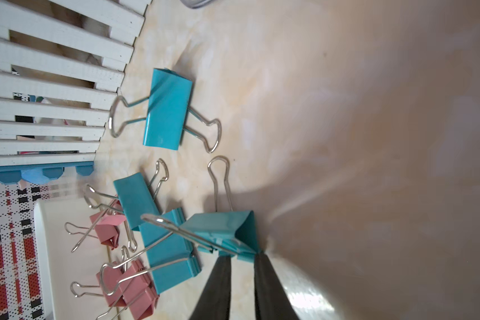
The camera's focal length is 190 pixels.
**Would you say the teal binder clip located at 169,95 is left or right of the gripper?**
Left.

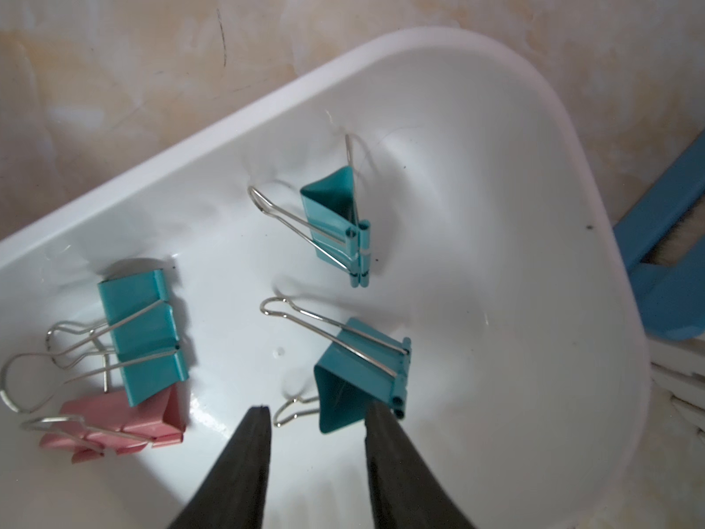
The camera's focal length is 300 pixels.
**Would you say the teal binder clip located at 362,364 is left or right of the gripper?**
Right.

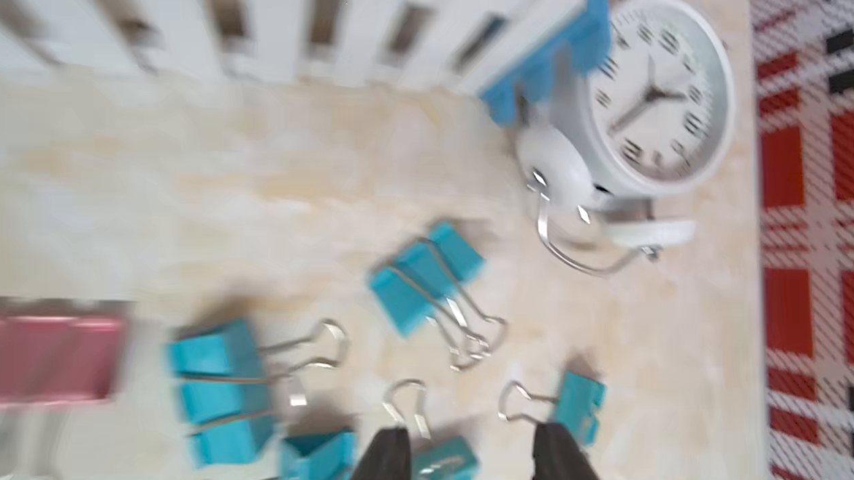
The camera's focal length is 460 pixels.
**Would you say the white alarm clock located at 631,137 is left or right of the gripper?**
Right.

